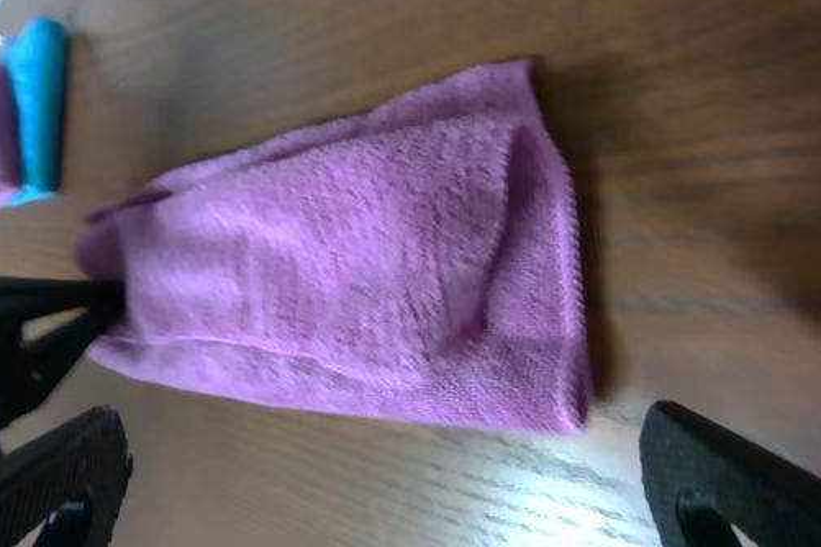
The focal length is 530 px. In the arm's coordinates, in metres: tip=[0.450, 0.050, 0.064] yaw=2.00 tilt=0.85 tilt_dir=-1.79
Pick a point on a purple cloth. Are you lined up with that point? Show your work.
Purple cloth: pixel (343, 261)
Where the gripper would land if lowered straight down: (530, 391)
Error right in the image ≈ -0.061 m
Error up in the image ≈ 0.035 m
Image right, in the arm's axes = (cos(yaw), sin(yaw)) = (cos(2.00), sin(2.00)) = (-0.416, 0.909)
Image up, in the arm's axes = (-sin(yaw), cos(yaw)) = (-0.909, -0.416)
Move = error right × image right + error up × image up = -0.061 × (-0.416, 0.909) + 0.035 × (-0.909, -0.416) = (-0.006, -0.070) m
Goal = tip + move = (0.450, 0.050) + (-0.006, -0.070) = (0.444, -0.020) m
Distance to move = √((-0.006)² + (-0.070)²) = 0.070 m
Lined up (within 0.02 m)? 0.070 ≥ 0.02, so no
